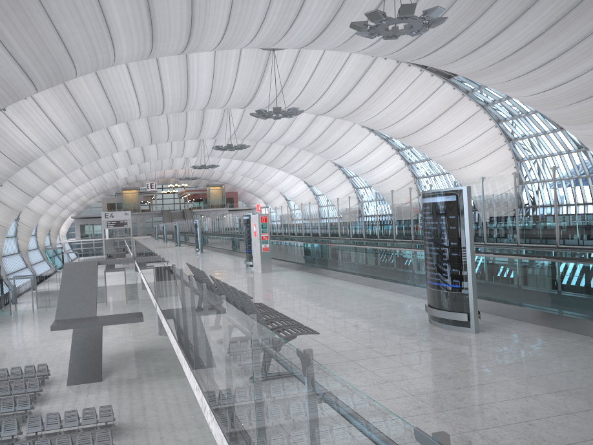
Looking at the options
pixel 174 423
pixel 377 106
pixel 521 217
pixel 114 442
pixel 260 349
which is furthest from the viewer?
pixel 377 106

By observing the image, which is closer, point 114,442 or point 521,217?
point 521,217

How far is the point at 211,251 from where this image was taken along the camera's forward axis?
32938mm

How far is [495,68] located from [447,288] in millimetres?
32177

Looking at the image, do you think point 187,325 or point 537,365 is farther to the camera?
point 187,325

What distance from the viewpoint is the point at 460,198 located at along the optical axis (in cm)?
740

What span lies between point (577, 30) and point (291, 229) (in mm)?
20632

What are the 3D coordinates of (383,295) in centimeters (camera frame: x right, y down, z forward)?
(171, 143, 1130)

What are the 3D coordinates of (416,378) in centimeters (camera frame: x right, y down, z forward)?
(116, 149, 553)

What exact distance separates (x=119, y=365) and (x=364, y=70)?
1183 inches

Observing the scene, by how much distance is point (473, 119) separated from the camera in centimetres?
5057

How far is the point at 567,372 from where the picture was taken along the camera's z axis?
546 cm

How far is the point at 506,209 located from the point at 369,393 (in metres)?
6.69

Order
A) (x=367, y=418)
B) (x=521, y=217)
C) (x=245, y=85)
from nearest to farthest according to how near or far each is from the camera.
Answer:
(x=367, y=418)
(x=521, y=217)
(x=245, y=85)

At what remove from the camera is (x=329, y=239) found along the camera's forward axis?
19.0 m

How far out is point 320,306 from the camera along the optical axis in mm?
10335

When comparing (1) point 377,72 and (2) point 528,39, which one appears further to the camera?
(1) point 377,72

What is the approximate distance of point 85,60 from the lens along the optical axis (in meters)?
28.2

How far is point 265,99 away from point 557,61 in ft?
77.6

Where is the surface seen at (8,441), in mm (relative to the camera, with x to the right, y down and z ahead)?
(-8682, 6583, 17069)

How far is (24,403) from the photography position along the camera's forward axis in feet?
65.9

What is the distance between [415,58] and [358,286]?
27.5 meters

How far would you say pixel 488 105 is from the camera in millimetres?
48659
